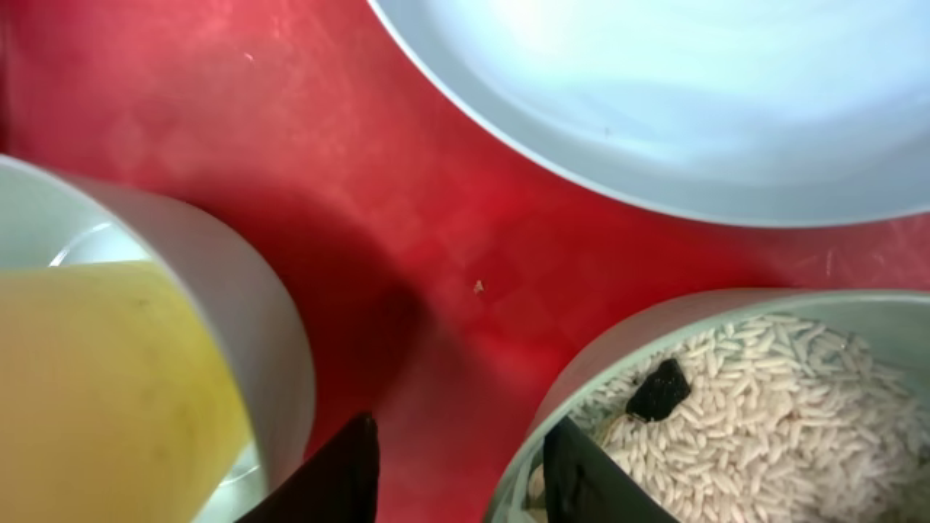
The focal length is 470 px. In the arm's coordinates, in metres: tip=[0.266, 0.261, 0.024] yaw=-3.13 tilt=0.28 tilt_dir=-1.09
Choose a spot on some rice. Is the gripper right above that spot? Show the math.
Rice: at (792, 442)
Where the gripper would land: (476, 367)
Gap right in the picture ≈ 0.080 m
Gap up in the picture ≈ -0.014 m
Picture right, in the arm's axes = (cos(yaw), sin(yaw)) = (cos(-3.13), sin(-3.13)) = (-1.000, -0.012)
Picture up, in the arm's axes = (-sin(yaw), cos(yaw)) = (0.012, -1.000)
Move = gap right × picture right + gap up × picture up = 0.080 × (-1.000, -0.012) + (-0.014) × (0.012, -1.000) = (-0.080, 0.013) m
New position = tip + move = (0.266, 0.261) + (-0.080, 0.013) = (0.186, 0.274) m
Length of the move = √((-0.080)² + 0.013²) = 0.081 m
Lined up (within 0.02 m)? 0.081 ≥ 0.02, so no
